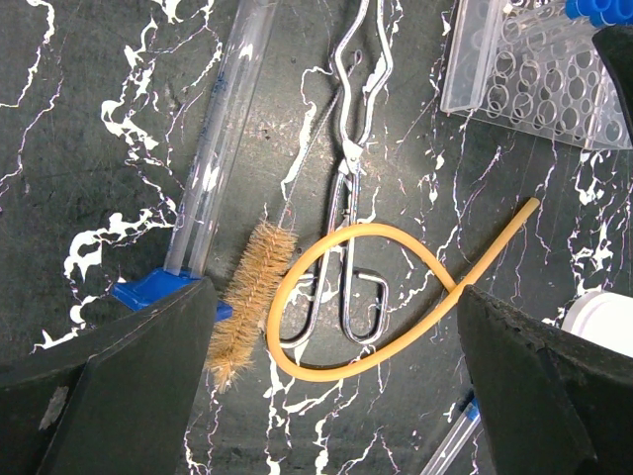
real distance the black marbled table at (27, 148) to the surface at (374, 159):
0.183 meters.
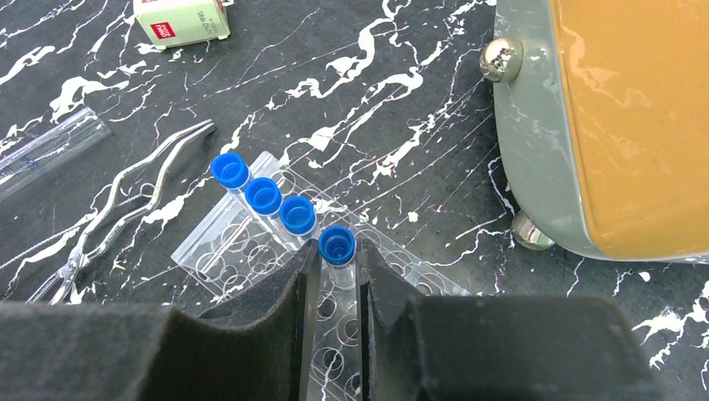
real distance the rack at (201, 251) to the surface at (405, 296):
0.138 meters.
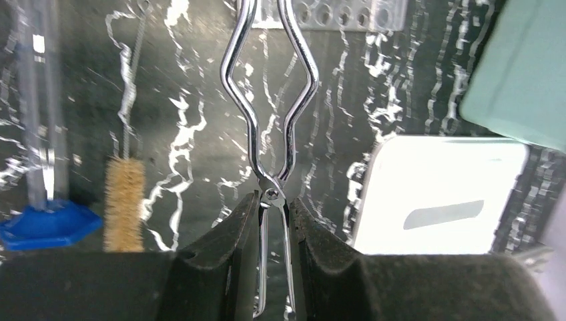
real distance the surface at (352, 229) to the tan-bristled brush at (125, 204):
0.252 meters.
